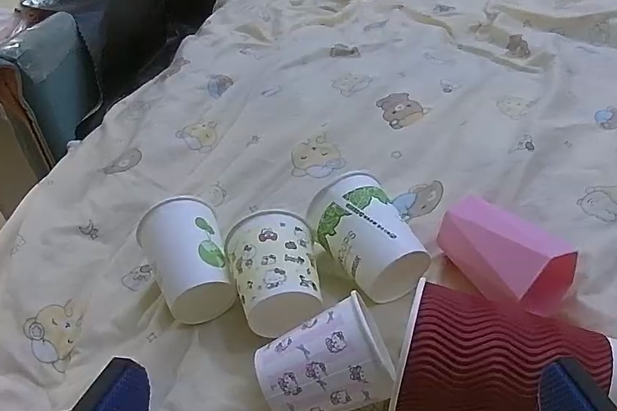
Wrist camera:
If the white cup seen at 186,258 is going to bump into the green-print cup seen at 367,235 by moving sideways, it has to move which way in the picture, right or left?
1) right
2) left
1
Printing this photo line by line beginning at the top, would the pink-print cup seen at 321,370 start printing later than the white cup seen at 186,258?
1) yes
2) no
1
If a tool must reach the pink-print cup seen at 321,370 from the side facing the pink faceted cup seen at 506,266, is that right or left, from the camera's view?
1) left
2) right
2
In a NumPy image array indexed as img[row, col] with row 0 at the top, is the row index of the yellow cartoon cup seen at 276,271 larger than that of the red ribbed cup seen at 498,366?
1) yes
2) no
2
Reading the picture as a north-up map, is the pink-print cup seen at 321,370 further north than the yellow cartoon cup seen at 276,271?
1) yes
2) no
2
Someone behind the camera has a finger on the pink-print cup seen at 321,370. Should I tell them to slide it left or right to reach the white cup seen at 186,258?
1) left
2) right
1
